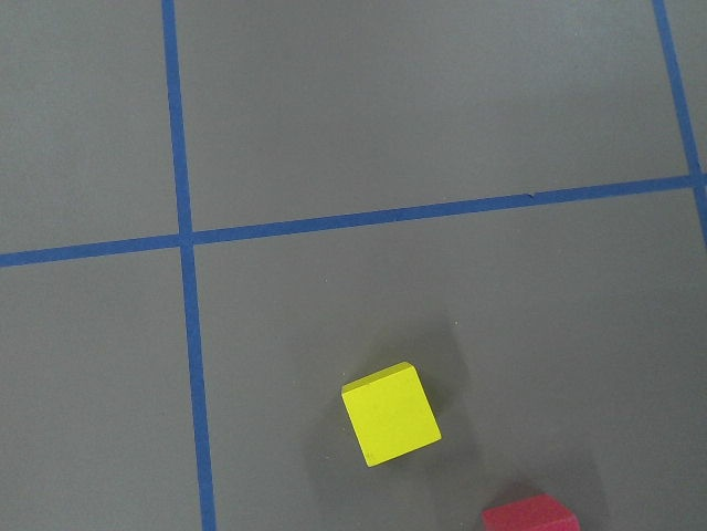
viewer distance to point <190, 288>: 384 millimeters
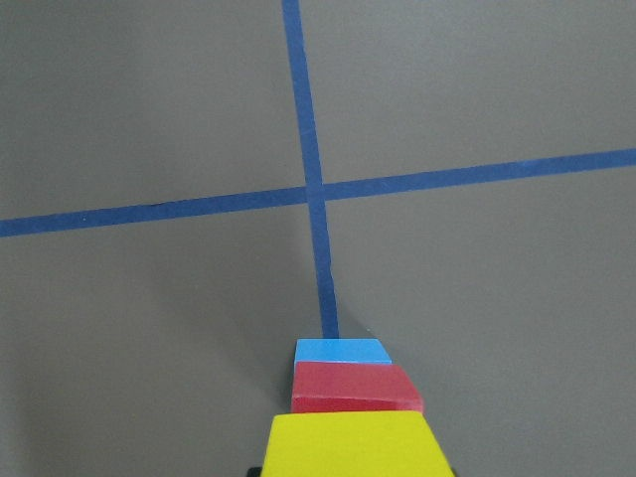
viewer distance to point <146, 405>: 271 millimeters
